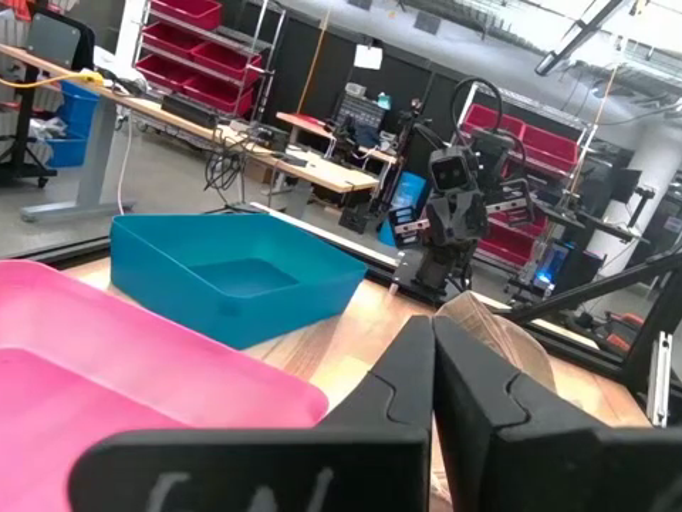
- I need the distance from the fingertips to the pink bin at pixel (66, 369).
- 35.5 cm
